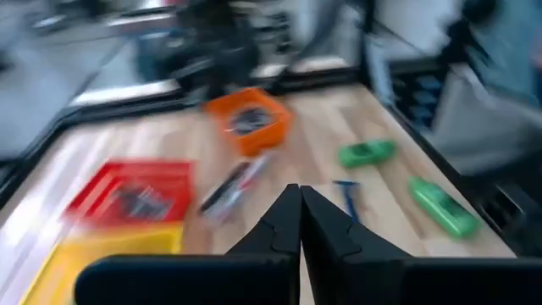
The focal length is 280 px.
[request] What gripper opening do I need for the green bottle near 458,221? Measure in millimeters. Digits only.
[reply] 39
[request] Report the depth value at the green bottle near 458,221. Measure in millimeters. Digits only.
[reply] 350
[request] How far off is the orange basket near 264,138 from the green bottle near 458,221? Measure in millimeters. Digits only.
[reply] 323
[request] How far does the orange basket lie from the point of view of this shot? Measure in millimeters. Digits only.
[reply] 512
